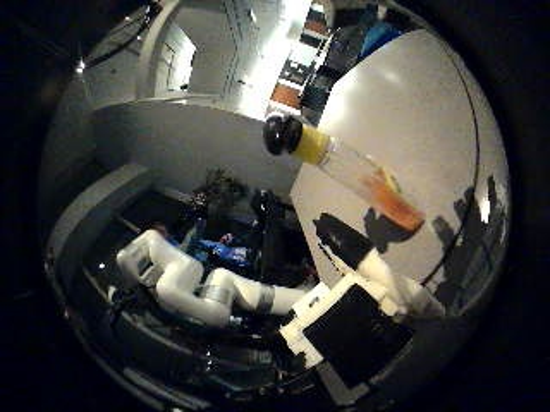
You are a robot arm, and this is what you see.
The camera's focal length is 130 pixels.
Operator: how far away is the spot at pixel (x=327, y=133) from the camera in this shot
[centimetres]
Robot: 56.6 cm
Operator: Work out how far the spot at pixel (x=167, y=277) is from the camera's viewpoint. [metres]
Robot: 0.230 m
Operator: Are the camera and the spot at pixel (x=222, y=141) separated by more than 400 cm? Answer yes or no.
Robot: no
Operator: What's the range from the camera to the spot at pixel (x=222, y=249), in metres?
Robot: 0.877 m
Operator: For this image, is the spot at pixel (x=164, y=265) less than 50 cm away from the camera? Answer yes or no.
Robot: yes
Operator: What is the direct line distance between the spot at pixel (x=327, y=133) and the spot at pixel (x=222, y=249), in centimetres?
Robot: 98.1 cm
